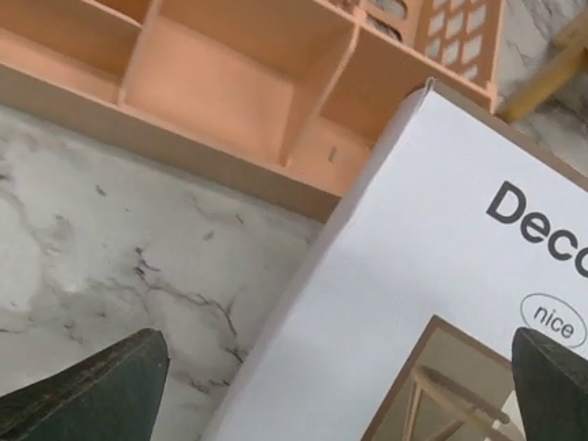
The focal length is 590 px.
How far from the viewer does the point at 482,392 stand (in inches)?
7.32

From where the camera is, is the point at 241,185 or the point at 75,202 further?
the point at 241,185

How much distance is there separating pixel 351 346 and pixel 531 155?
8.8cm

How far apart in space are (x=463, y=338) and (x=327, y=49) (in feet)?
0.529

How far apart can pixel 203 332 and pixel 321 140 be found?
0.130m

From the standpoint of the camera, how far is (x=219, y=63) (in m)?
0.306

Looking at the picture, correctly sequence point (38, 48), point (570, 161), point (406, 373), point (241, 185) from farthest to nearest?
point (570, 161) > point (241, 185) > point (38, 48) > point (406, 373)

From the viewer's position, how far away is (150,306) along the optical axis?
0.293m

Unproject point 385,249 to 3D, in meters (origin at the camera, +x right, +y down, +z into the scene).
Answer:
(0.030, 0.010, 0.188)

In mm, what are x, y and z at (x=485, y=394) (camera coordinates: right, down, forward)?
(64, 58, 186)

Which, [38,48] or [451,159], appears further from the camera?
[38,48]

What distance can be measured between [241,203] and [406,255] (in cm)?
15.1

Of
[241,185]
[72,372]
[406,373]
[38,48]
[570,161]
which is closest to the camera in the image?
[72,372]

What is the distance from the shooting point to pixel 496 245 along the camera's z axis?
0.623ft

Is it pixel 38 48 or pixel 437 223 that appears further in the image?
pixel 38 48

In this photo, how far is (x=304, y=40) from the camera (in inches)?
11.32

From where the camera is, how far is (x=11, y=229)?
0.909 feet

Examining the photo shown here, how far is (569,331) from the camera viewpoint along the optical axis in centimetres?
19.0

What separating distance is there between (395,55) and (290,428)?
0.600 feet

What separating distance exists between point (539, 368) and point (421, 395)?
72 mm

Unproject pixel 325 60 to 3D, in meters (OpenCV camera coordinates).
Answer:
(0.016, -0.076, 0.288)

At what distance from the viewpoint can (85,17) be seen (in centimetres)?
25.7

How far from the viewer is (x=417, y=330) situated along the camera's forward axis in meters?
0.186
